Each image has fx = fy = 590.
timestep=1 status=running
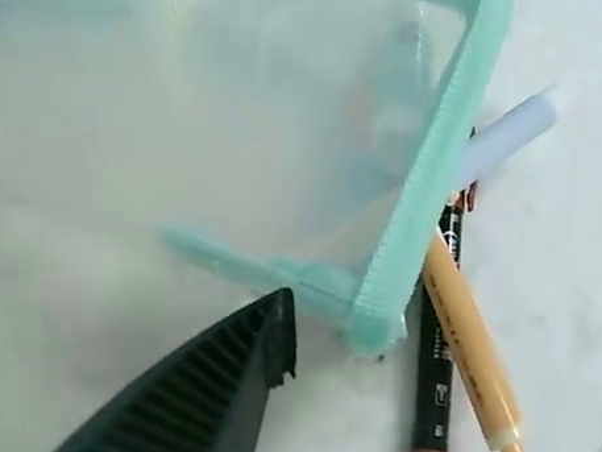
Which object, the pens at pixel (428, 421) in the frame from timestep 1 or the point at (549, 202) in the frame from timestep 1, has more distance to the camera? point at (549, 202) in the frame from timestep 1
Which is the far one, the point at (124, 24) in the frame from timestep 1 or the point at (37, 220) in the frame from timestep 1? point at (124, 24) in the frame from timestep 1
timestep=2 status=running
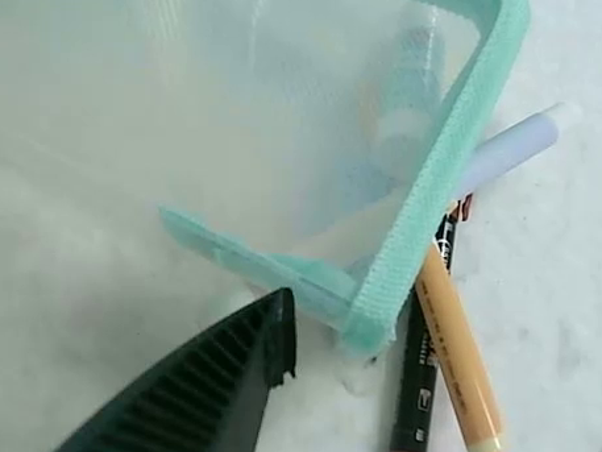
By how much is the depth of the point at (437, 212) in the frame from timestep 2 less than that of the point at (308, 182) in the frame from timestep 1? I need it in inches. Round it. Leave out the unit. 2
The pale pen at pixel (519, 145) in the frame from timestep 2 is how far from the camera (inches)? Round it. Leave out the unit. 9
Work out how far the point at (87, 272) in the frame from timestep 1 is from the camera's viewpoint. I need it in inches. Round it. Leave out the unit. 8
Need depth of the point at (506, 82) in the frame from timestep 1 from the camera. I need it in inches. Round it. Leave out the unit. 10
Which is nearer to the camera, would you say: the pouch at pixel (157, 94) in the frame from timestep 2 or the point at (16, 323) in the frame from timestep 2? point at (16, 323) in the frame from timestep 2
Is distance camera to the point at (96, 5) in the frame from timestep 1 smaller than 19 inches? Yes.
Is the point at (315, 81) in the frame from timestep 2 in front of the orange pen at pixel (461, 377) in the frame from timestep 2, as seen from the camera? No.
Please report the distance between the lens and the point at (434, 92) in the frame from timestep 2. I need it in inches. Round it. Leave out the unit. 9
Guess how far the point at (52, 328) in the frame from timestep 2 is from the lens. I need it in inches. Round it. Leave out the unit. 7
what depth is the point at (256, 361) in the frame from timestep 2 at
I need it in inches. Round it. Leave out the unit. 4
